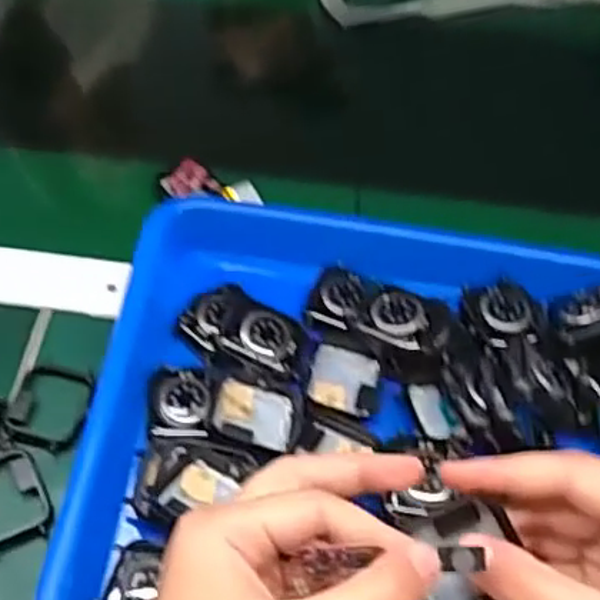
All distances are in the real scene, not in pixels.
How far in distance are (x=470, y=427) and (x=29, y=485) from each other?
0.660 ft

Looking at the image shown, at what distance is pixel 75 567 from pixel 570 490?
0.186 metres

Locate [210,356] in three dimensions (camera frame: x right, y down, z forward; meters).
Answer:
(-0.044, 0.028, 0.392)

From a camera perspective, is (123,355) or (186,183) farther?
(186,183)

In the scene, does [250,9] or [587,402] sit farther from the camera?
[250,9]

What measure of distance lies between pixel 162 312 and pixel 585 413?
0.205 m

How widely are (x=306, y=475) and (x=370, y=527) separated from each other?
3.7cm

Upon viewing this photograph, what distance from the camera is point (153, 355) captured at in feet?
1.266

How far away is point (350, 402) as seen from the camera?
38.9 centimetres

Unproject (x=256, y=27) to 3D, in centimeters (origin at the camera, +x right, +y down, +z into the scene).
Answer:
(-7.2, -43.6, 128.6)

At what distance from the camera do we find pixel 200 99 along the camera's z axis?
1715 millimetres

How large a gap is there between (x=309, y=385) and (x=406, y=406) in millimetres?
47

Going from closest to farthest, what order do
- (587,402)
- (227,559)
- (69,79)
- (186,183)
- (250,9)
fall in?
(227,559), (587,402), (186,183), (250,9), (69,79)

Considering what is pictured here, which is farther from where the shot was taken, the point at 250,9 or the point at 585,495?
the point at 250,9

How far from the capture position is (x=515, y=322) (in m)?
0.414

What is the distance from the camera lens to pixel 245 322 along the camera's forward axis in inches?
15.21

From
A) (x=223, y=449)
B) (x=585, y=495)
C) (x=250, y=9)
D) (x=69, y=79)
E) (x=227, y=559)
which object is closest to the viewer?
(x=227, y=559)

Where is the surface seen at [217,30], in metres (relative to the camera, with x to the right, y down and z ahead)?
(-0.132, -0.425, 1.262)

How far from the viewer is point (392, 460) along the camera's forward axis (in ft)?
0.992

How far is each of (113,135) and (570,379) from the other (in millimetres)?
1459

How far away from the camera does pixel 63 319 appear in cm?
42.6

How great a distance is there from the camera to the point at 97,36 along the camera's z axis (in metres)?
1.513

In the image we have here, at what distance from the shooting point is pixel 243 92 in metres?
1.341
